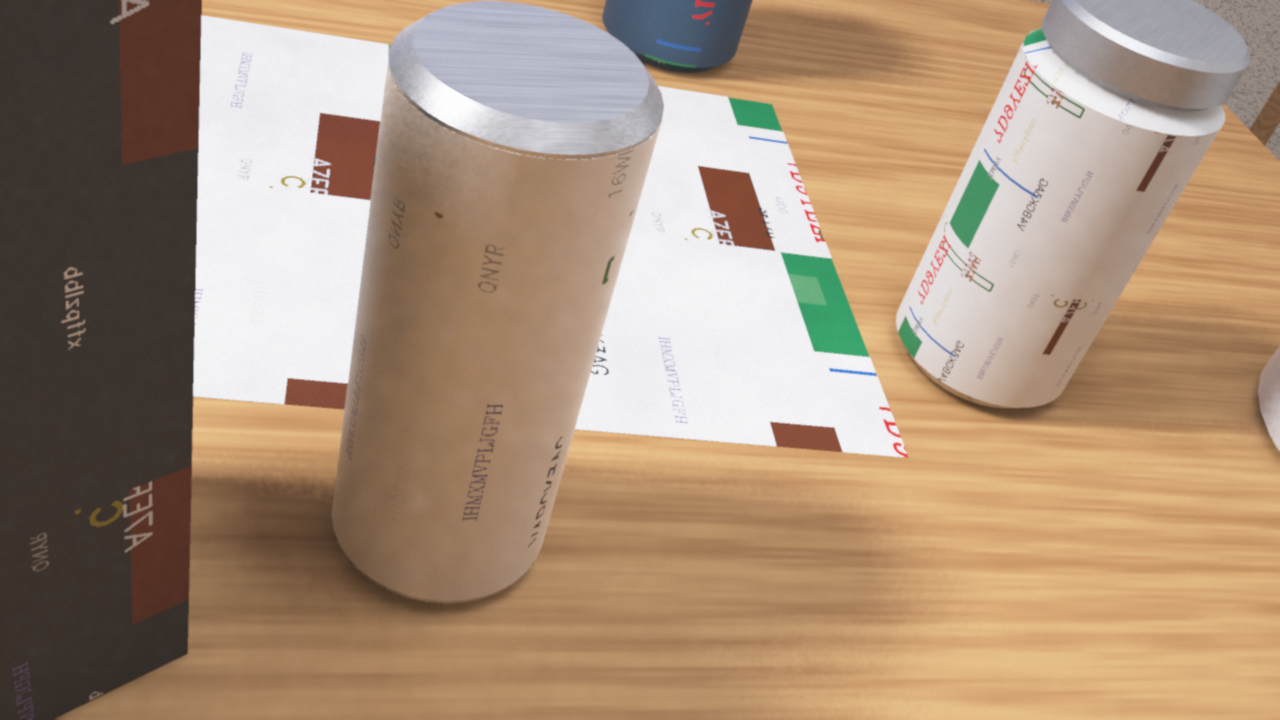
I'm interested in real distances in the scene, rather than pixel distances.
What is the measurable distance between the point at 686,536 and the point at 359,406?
10.5 centimetres

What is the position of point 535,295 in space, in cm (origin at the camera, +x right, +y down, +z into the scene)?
(-2.0, -1.2, 24.7)

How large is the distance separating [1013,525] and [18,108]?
0.294 meters

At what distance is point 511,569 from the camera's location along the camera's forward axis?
30.7 centimetres

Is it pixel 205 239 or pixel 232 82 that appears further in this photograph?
pixel 232 82

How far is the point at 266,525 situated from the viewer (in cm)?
31.4

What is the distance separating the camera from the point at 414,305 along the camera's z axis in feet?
0.824

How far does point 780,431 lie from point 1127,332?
6.61 inches

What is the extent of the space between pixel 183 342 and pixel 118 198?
0.035m

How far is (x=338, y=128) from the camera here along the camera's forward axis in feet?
1.488

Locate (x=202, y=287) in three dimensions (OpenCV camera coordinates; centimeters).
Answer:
(-12.7, -2.1, 37.4)

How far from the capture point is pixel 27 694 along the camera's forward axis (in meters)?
0.252

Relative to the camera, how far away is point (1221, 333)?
0.491m

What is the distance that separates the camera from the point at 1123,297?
0.494 meters

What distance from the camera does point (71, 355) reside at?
208mm

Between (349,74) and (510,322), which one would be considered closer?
(510,322)

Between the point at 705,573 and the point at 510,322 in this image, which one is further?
the point at 705,573
